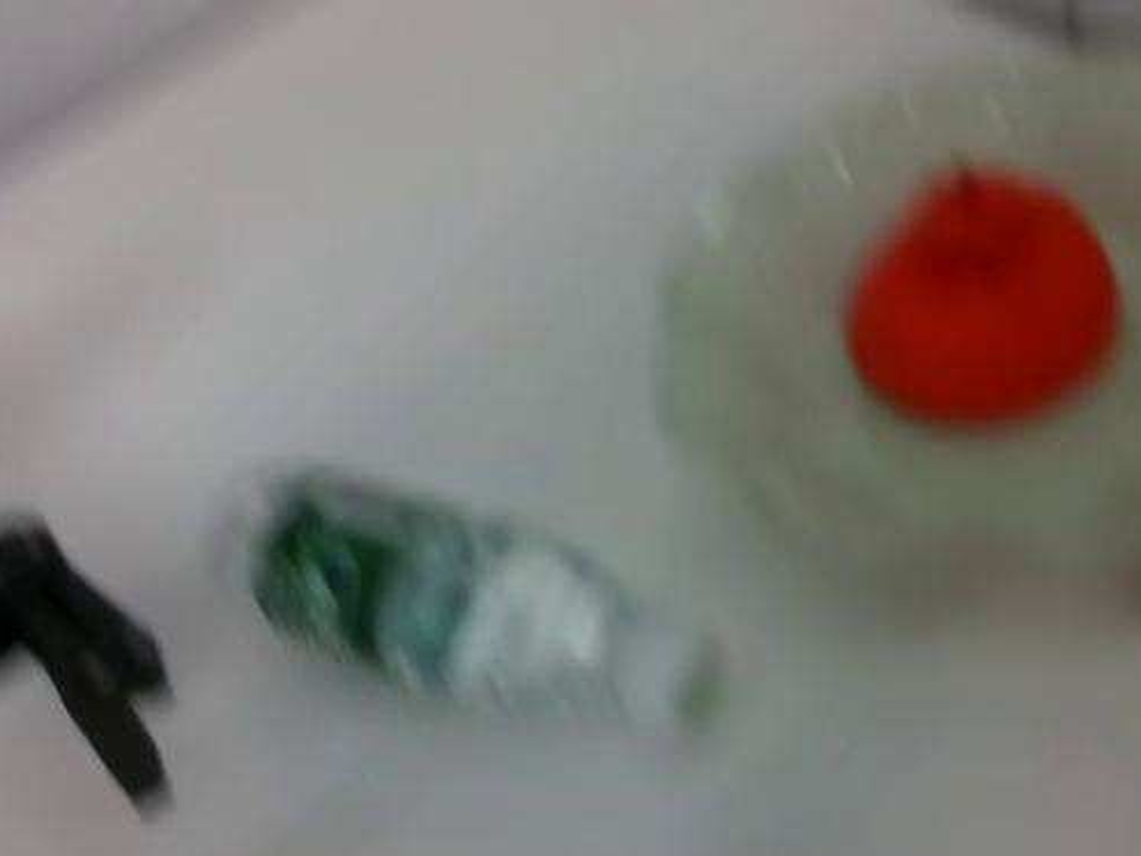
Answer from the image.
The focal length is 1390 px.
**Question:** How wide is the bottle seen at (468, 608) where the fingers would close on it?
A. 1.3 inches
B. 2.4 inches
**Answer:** B

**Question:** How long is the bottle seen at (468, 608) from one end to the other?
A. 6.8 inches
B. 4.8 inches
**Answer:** A

